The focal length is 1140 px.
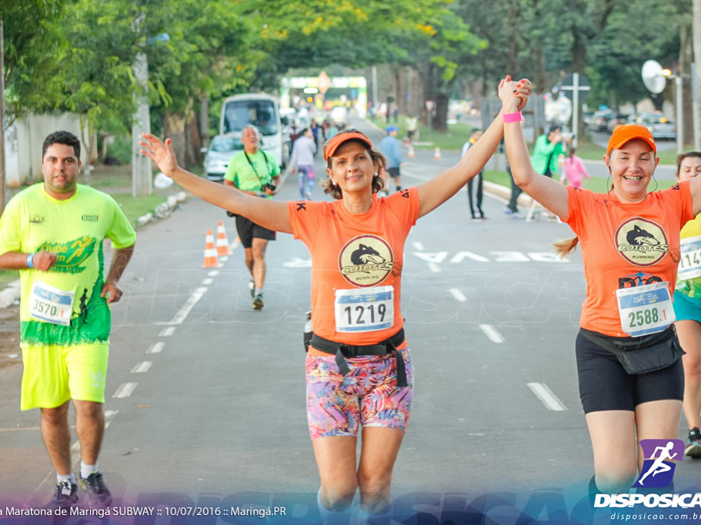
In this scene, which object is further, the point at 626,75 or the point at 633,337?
the point at 626,75

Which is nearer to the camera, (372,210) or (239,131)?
(372,210)

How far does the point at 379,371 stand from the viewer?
4.74m

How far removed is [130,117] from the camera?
87.6 feet

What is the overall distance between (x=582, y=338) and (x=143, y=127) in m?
26.6

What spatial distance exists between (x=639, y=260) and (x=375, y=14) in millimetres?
45673

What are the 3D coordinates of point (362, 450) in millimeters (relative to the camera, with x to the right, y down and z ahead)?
(48, 778, 4719)

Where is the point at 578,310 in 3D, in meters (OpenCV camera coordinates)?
(2.60, 0.55, 13.07)

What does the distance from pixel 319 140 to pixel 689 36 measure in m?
23.0

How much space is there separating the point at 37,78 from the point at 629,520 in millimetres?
13309

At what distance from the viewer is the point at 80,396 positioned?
228 inches

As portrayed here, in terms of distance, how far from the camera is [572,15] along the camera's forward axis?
61.4 meters

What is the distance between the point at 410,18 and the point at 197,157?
1134cm

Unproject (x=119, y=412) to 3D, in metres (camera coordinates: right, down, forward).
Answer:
(-1.70, 1.11, 8.43)

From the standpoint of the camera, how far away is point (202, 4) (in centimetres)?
3602

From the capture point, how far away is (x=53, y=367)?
19.1 ft

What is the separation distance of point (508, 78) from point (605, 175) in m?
38.6

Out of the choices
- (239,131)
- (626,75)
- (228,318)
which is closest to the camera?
(228,318)

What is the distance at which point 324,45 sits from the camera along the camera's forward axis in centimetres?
5212

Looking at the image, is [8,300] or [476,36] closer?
[8,300]

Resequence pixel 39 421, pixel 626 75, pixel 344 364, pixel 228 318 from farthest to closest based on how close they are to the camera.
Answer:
pixel 626 75
pixel 228 318
pixel 39 421
pixel 344 364

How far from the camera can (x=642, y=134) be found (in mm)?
5096

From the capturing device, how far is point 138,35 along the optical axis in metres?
27.3
